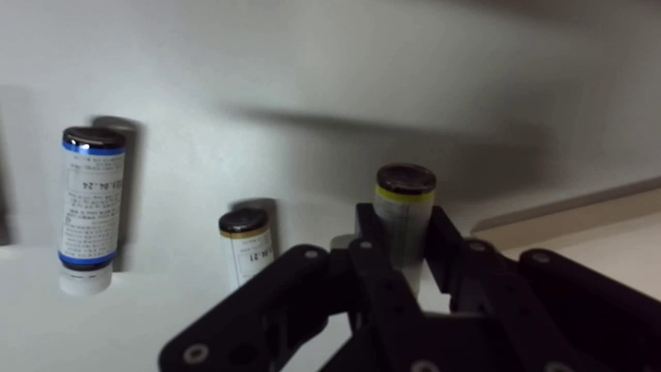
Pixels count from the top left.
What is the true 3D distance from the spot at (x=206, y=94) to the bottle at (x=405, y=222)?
About 0.107 m
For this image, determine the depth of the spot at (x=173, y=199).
About 0.190 m
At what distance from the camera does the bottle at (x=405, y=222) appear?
About 0.145 m
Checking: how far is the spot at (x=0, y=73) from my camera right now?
About 0.169 m
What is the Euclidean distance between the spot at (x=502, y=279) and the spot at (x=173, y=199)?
About 0.154 m
